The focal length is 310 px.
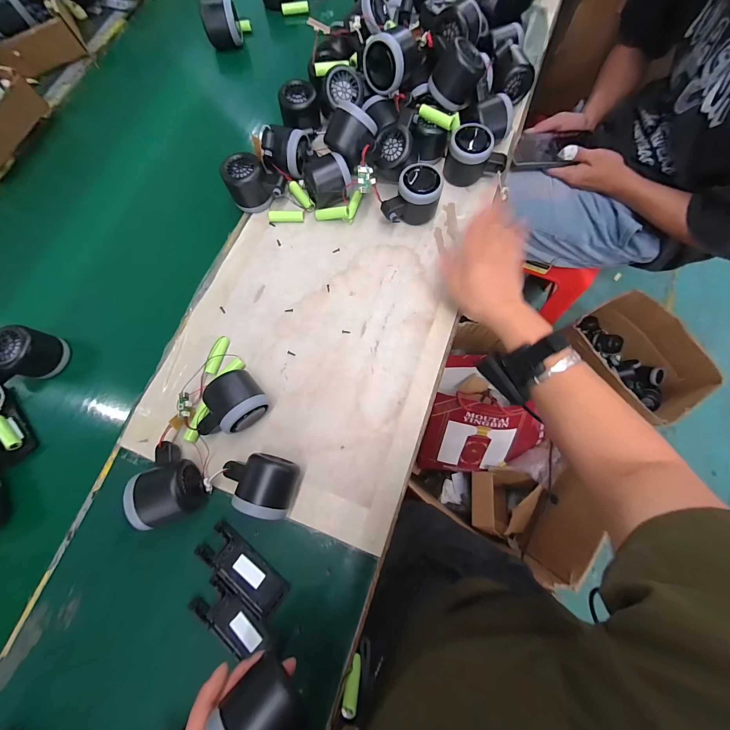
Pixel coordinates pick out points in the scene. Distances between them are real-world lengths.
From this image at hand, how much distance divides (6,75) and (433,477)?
1276 mm

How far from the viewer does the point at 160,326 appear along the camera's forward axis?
55.4 centimetres

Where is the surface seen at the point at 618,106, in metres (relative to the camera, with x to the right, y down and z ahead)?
(0.493, -0.501, 0.596)

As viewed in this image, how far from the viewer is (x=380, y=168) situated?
43.8 cm

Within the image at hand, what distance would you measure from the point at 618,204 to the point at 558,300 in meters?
0.294

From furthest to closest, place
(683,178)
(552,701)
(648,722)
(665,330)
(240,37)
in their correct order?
(665,330)
(240,37)
(683,178)
(552,701)
(648,722)

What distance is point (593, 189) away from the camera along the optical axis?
56.9 centimetres

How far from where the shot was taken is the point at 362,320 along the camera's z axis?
1.339ft

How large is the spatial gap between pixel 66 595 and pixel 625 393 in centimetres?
118.4

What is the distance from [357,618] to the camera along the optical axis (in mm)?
316

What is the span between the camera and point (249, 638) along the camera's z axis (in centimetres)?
31.2

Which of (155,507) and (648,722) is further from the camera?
(155,507)

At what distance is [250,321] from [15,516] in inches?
14.05

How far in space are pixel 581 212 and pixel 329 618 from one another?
758 millimetres

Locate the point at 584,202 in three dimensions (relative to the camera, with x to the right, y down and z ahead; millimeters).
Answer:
(417, -310, 584)

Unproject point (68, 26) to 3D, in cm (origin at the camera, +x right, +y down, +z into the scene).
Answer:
(-51.4, -58.5, 53.1)

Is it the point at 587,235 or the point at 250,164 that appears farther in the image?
the point at 587,235

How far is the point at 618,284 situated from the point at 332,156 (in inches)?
55.55

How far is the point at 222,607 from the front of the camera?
0.317 m

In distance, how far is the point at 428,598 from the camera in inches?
14.51

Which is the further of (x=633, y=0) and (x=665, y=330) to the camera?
(x=665, y=330)

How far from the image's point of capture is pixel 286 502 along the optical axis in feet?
1.061

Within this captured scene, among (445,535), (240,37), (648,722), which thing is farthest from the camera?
(240,37)
